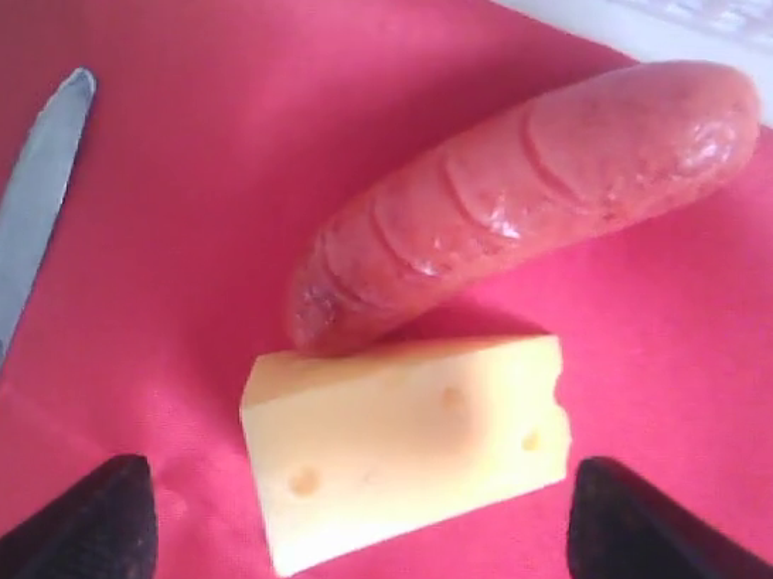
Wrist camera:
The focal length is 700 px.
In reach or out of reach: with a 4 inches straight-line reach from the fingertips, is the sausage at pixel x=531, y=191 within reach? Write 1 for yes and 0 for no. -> 1
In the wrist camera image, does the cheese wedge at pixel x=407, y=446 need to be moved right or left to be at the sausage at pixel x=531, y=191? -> right
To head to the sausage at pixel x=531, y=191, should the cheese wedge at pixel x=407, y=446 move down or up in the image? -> up
